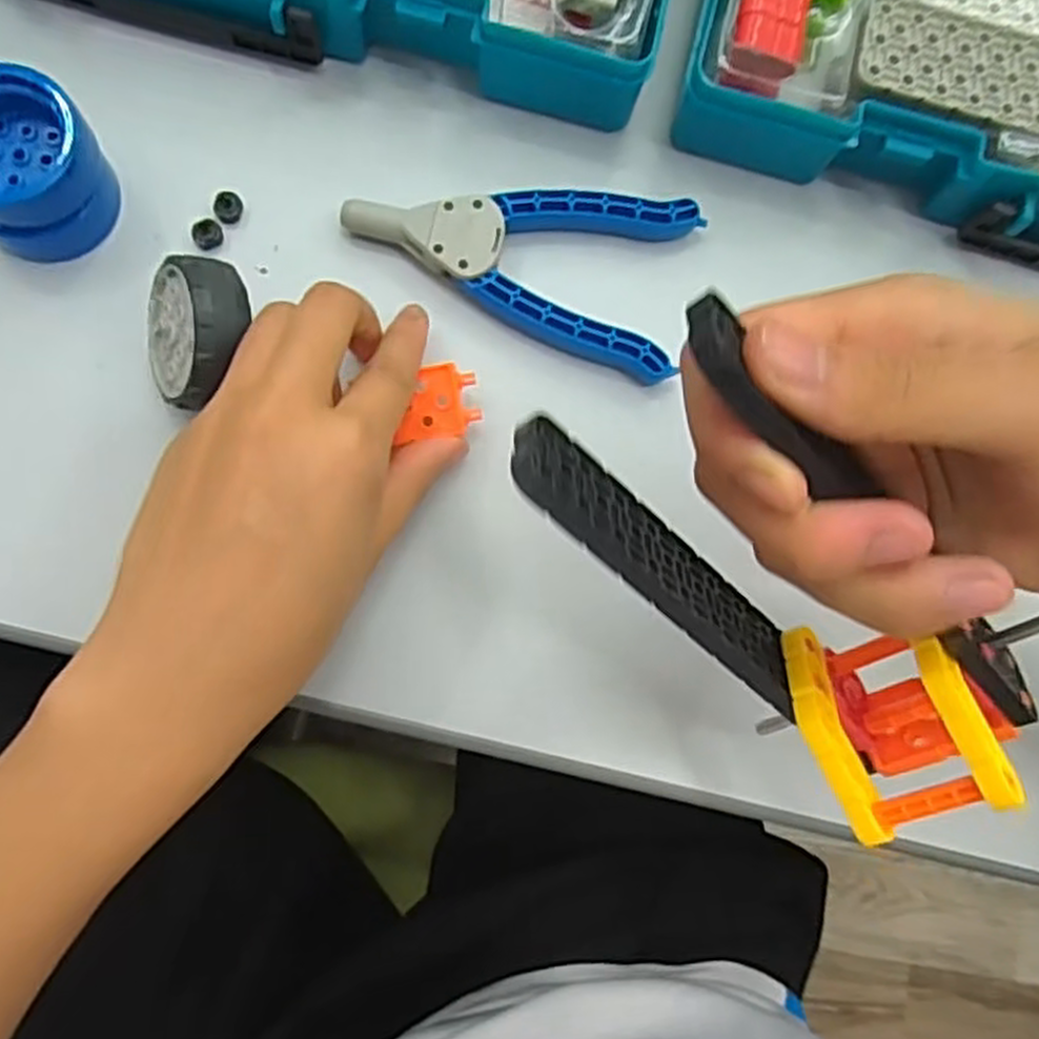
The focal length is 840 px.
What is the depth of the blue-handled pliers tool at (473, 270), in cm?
31.5
